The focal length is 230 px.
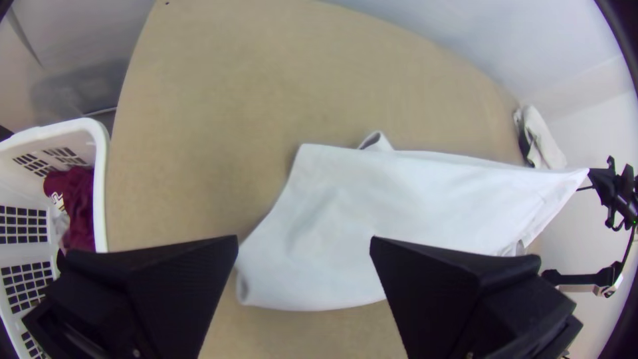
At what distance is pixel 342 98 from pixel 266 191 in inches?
6.20

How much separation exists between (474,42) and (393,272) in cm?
70.9

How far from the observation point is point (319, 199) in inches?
9.90

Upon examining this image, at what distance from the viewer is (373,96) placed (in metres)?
0.30

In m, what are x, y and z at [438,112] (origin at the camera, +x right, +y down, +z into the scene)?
(0.246, -0.130, 0.347)

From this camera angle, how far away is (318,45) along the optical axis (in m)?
0.29

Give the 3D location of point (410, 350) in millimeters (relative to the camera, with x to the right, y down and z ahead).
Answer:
(42, 65, 65)

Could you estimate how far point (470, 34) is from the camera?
15.21 inches

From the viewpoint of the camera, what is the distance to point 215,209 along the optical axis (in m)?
0.22

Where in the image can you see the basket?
(102, 180)

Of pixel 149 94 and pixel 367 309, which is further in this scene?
pixel 367 309

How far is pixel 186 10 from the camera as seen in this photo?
0.24 metres

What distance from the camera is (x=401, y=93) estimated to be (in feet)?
1.06

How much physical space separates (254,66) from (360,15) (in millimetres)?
250

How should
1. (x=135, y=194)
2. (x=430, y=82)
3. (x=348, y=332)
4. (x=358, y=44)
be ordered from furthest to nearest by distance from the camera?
(x=430, y=82)
(x=358, y=44)
(x=348, y=332)
(x=135, y=194)

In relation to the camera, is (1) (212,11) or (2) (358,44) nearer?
(1) (212,11)

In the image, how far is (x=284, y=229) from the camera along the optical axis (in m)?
0.24

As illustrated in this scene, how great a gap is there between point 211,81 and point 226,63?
0.03m
